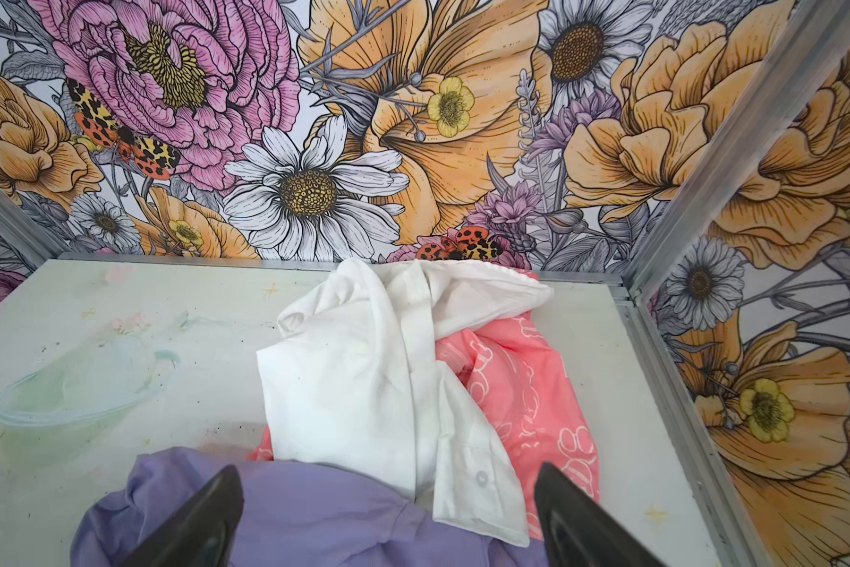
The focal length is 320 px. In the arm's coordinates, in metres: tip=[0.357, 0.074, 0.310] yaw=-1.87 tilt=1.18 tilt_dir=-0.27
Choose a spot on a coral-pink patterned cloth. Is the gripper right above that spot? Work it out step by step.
Coral-pink patterned cloth: at (522, 392)
Going straight down, the gripper lands at: (401, 549)
Offset right in the picture ≈ 0.136 m
Offset up in the picture ≈ 0.131 m
Picture right, in the arm's axes = (cos(yaw), sin(yaw)) = (cos(-1.87), sin(-1.87)) = (-0.295, -0.956)
Picture up, in the arm's axes = (-sin(yaw), cos(yaw)) = (0.956, -0.295)
Move = offset right × picture right + offset up × picture up = 0.136 × (-0.295, -0.956) + 0.131 × (0.956, -0.295) = (0.085, -0.169) m
New position = tip + move = (0.357, 0.074) + (0.085, -0.169) = (0.442, -0.095) m
Distance to move = √(0.085² + (-0.169)²) = 0.189 m
Lined up (within 0.02 m)? 0.189 ≥ 0.02, so no
